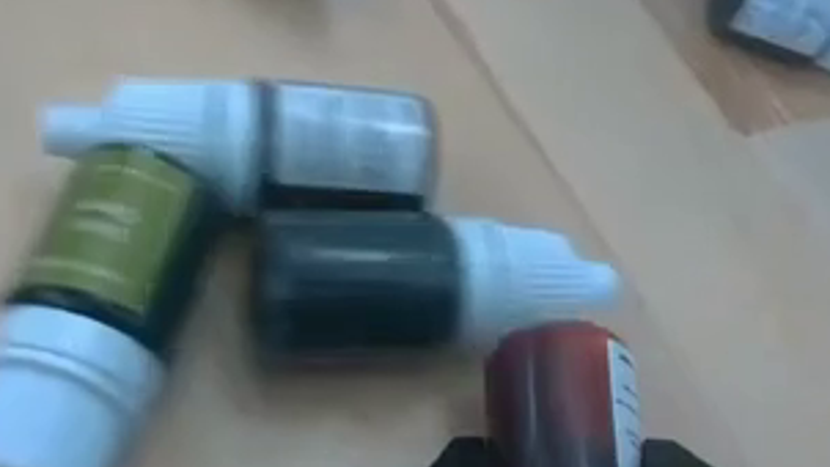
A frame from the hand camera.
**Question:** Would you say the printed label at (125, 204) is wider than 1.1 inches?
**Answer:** no

